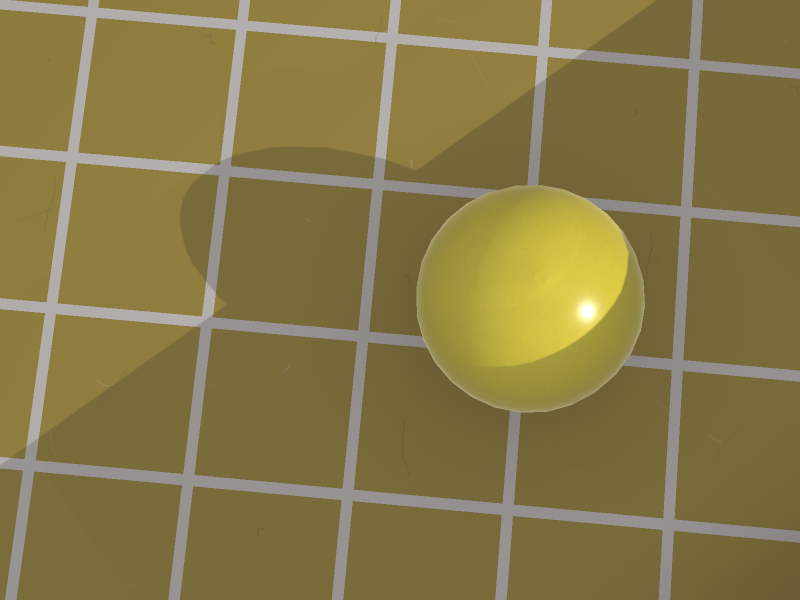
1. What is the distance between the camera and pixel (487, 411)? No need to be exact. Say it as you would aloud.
Thirty-five centimetres.
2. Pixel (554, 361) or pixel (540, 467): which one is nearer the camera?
Pixel (554, 361).
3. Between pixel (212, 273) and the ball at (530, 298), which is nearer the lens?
The ball at (530, 298).
